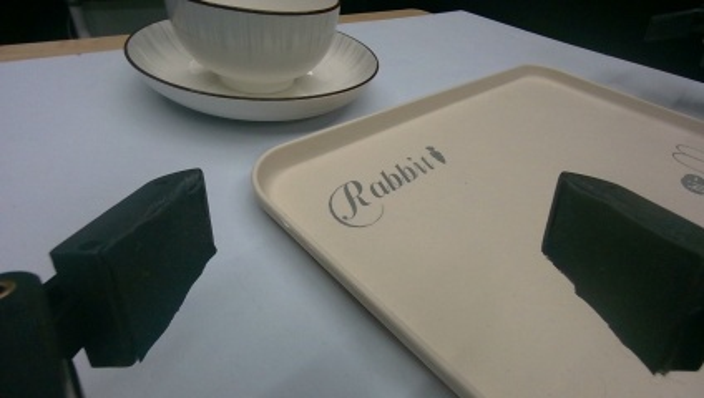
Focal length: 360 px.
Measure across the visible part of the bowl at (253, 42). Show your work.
Actual span ≈ 9.2 cm
Opposite edges: (185, 46), (329, 46)
Span in the image = 329 - 185 = 144 px
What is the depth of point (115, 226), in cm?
6.3
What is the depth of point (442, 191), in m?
0.204
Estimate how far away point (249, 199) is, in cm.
17.9
